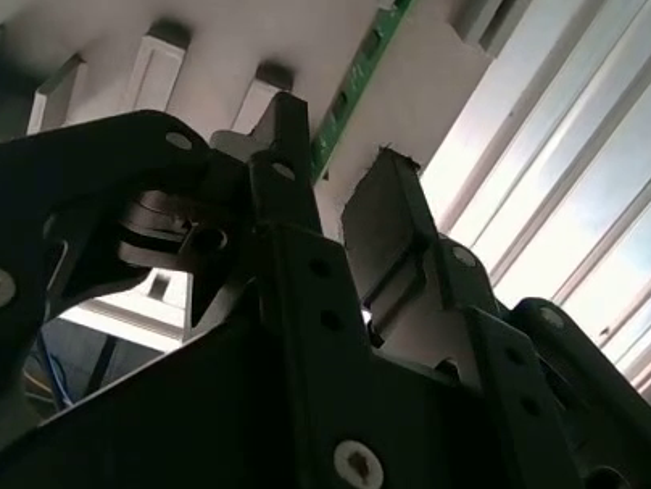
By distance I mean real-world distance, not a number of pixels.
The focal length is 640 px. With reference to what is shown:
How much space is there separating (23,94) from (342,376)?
0.245 metres

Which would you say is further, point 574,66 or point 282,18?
point 574,66

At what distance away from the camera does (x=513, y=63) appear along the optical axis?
0.900 ft

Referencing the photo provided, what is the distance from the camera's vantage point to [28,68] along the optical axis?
265 mm

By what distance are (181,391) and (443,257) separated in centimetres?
6.4

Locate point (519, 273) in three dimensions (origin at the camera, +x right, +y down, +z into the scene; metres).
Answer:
(0.101, 0.015, 0.343)

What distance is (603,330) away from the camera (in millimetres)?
367

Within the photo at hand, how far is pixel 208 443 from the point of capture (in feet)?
0.231

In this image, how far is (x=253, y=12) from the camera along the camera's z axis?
0.829ft

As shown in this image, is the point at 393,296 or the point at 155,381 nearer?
the point at 155,381

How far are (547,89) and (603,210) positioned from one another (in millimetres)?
75

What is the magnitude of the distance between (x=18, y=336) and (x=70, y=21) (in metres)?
0.225

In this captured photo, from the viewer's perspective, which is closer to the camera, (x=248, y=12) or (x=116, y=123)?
(x=116, y=123)

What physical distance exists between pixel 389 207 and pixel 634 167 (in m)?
0.210

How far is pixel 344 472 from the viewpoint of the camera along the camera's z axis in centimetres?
6.7

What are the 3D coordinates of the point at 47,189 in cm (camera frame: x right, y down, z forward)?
(-3.8, -0.8, 8.6)

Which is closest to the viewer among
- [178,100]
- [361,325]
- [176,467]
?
[176,467]

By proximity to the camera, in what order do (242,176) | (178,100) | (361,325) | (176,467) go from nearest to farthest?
(176,467)
(361,325)
(242,176)
(178,100)

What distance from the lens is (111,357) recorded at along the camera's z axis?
140.9cm

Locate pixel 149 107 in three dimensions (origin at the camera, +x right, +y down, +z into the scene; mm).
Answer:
(-76, -59, 268)

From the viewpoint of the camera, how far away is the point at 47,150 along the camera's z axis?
0.092 metres

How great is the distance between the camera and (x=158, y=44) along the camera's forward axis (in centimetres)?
24.9
